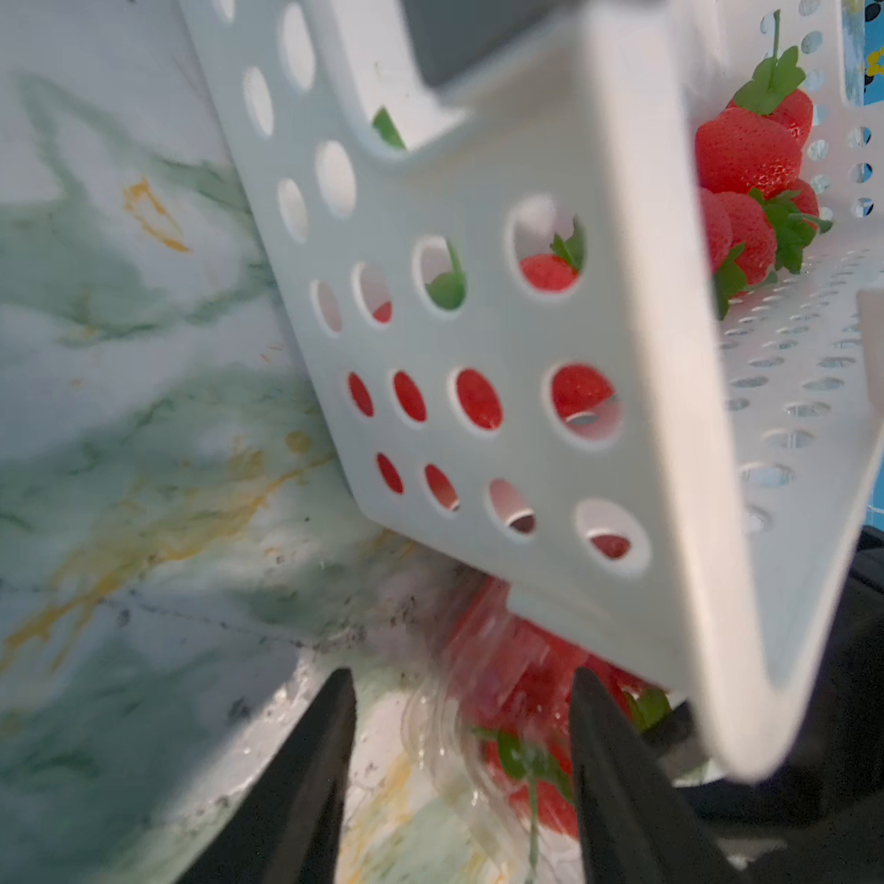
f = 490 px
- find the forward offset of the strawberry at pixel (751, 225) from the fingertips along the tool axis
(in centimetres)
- Roughly 13.6cm
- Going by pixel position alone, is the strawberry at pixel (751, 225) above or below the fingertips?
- Above
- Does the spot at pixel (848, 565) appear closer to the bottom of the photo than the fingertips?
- No
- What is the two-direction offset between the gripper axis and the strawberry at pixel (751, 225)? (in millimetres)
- Right by 114mm and up by 64mm
